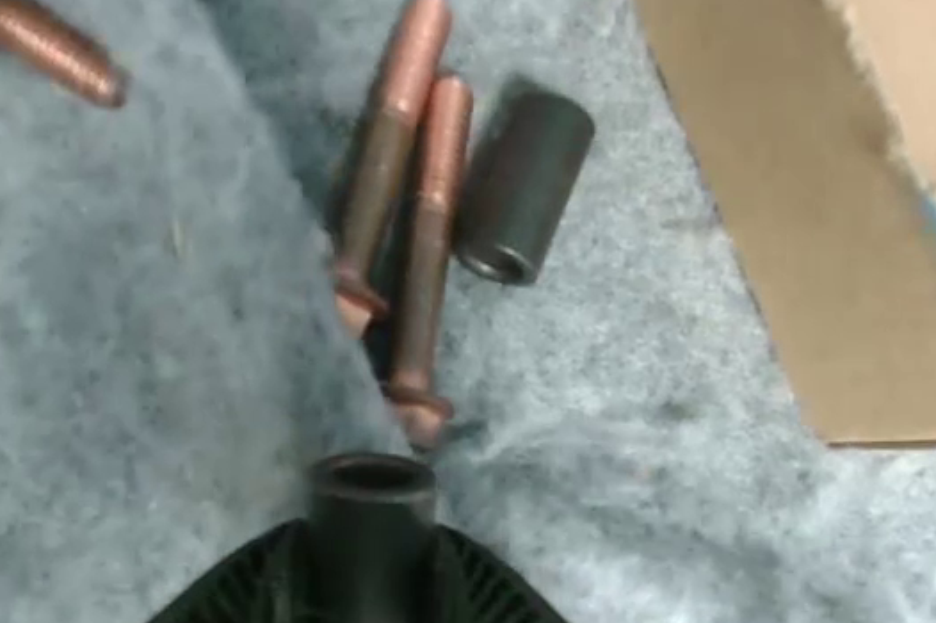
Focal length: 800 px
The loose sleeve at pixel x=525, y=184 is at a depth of 15.6 cm.
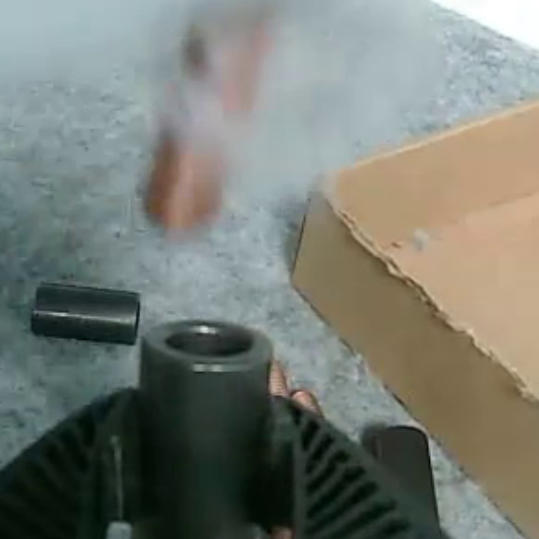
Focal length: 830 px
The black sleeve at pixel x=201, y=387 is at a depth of 11.3 cm.
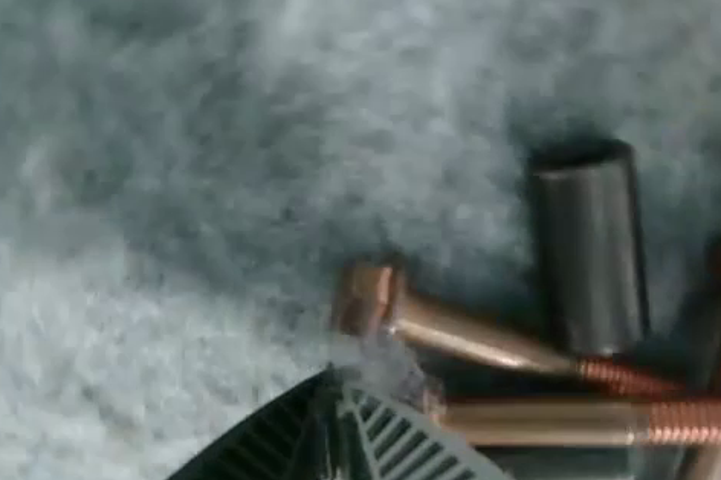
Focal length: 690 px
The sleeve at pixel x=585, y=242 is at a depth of 11.8 cm.
